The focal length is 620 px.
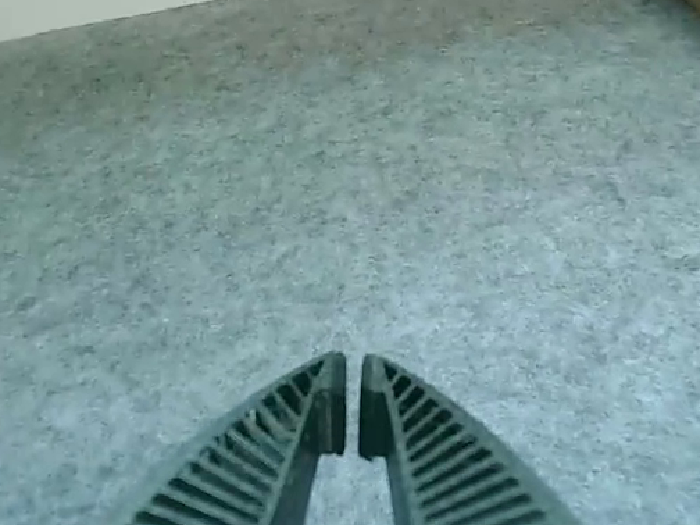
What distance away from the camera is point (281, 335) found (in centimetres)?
23.6

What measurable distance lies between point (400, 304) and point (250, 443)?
0.470 feet

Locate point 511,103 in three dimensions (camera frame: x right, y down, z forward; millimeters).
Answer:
(79, -78, 302)

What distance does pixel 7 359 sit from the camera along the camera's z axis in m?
0.243

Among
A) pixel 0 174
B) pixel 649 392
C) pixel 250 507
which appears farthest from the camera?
pixel 0 174

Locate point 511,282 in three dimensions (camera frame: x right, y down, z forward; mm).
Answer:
(63, 8, 239)

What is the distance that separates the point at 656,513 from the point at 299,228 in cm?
16.6

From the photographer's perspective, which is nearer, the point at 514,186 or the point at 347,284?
the point at 347,284

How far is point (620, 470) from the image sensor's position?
0.192 m

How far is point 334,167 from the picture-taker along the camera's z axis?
288mm

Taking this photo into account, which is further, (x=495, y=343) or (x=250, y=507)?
(x=495, y=343)

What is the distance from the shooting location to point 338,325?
236 mm

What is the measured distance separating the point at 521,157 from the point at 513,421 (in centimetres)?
12.6

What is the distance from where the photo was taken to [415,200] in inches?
10.64

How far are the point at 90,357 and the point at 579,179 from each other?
0.688ft

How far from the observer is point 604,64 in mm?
312

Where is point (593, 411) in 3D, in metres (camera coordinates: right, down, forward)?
(0.081, 0.049, 0.204)

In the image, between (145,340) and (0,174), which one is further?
(0,174)

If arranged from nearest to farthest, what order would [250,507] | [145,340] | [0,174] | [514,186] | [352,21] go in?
[250,507] < [145,340] < [514,186] < [0,174] < [352,21]

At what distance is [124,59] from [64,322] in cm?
17.6

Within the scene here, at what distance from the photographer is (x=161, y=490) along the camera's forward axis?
8.8cm

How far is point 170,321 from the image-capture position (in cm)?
24.6

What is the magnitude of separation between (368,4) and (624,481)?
293 millimetres
